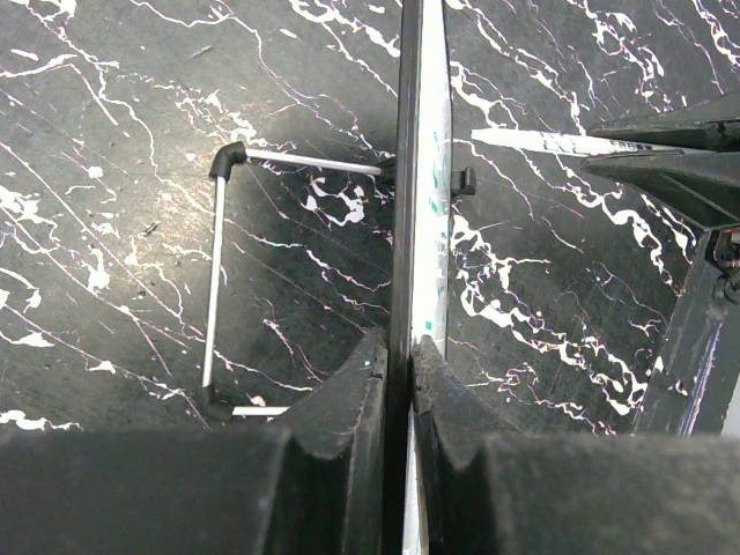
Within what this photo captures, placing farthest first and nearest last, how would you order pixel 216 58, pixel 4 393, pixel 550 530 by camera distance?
1. pixel 216 58
2. pixel 4 393
3. pixel 550 530

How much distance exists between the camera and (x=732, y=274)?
1.606ft

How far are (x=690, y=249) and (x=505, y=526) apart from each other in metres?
0.541

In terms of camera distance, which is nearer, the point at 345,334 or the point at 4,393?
the point at 4,393

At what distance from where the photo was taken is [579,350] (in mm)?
404

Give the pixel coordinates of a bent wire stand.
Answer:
[214, 278]

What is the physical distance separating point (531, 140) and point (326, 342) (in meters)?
0.171

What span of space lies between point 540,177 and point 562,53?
0.371 feet

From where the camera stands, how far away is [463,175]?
1.159 feet

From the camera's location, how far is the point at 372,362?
0.111 m

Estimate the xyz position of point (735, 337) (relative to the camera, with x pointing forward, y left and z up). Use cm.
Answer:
(49.3, -38.5, -6.3)

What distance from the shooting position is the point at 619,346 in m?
0.423

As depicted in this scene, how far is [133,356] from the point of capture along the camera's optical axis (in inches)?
10.89

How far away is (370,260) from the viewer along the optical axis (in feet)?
1.096

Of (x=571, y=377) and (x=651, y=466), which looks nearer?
(x=651, y=466)

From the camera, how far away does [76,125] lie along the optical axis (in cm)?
27.2

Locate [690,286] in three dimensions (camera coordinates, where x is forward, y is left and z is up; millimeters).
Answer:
(468, -317, -9)

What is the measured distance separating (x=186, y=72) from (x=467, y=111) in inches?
7.63
